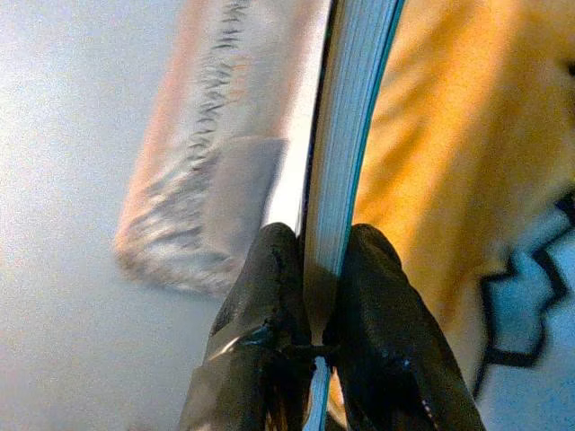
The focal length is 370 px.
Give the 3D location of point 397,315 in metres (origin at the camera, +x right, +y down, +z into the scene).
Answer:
(0.019, 0.018, 0.063)

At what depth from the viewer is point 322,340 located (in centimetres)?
8.1

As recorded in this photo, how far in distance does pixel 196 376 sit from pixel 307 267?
2.9cm

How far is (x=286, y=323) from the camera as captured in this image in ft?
0.204

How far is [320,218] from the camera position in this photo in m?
0.072

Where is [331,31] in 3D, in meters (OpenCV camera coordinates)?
(0.008, -0.031, 0.062)

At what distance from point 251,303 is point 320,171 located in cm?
2.7

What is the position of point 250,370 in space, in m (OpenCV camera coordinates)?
(-0.006, 0.024, 0.056)

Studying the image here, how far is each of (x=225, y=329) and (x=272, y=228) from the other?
2.7cm

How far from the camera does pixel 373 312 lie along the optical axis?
0.211 ft

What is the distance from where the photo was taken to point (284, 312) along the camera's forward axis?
0.063 m

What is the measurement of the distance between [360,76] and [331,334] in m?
0.052

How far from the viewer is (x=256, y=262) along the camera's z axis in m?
0.073

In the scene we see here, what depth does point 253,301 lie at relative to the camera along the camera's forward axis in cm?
6.5

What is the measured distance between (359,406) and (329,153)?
0.151 feet

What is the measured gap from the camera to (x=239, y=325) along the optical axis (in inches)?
2.44

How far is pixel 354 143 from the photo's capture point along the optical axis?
6.6cm
